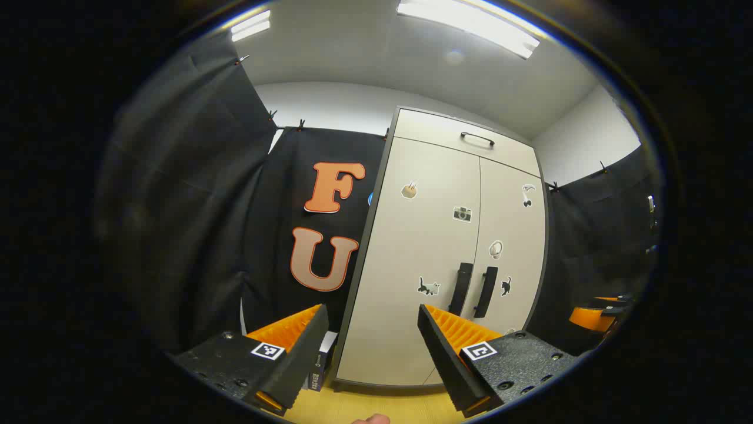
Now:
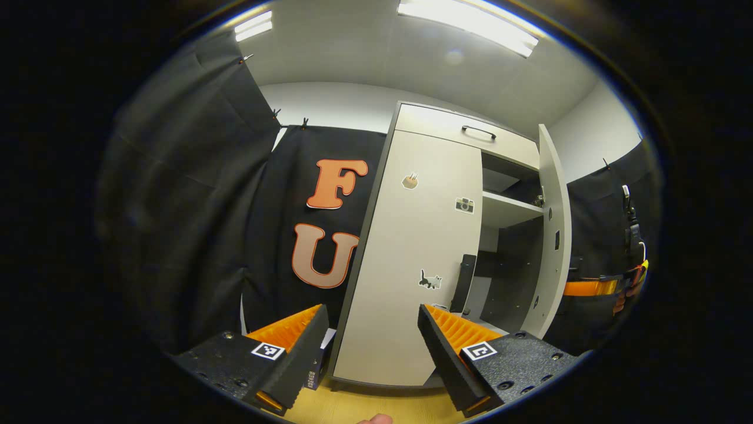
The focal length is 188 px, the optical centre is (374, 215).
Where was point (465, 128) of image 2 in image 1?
[463, 135]
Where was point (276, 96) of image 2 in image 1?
[272, 97]
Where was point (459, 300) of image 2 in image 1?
[456, 306]
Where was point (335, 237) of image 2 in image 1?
[333, 241]
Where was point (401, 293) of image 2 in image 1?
[401, 298]
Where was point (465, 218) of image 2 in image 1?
[462, 226]
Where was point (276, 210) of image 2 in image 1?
[273, 214]
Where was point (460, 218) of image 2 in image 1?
[458, 227]
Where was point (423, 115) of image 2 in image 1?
[423, 121]
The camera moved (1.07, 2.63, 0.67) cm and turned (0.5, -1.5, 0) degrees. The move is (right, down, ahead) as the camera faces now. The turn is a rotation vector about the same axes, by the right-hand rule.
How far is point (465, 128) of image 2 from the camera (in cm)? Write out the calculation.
In image 1: (463, 135)
Lens distortion: too large to triangulate
Estimated depth: about 46.6 cm
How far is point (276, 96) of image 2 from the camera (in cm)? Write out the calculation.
In image 1: (272, 97)
Lens distortion: too large to triangulate
Estimated depth: about 144.7 cm
